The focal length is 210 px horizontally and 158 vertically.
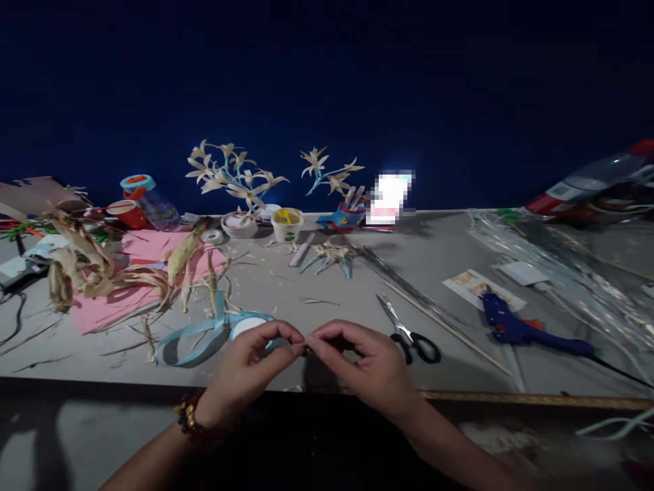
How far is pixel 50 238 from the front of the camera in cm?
39.6

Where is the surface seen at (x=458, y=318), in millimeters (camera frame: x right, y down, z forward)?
(216, 167, 459)

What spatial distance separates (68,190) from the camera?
0.360 meters

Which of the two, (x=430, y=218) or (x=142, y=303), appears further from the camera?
(x=430, y=218)

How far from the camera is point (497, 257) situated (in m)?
0.581

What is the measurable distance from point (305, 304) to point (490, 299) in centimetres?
32.2

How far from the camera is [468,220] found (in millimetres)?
667

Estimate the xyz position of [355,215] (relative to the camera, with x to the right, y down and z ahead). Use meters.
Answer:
(0.056, -0.087, 0.511)

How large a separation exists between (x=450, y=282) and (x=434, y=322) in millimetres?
118

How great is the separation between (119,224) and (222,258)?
36.8 centimetres

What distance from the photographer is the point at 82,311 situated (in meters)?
0.307

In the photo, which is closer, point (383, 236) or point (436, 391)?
point (436, 391)

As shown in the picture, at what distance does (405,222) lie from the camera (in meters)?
0.632

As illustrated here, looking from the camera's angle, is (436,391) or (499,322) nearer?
(436,391)

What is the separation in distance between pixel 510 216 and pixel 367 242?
37.8 centimetres

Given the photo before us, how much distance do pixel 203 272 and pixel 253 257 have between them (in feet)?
0.396

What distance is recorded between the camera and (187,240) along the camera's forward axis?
17.41 inches

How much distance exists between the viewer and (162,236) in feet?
1.528

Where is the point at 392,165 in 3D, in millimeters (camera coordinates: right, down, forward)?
(202, -350, 794)

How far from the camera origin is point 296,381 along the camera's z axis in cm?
32.7

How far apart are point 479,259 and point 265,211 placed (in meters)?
0.493
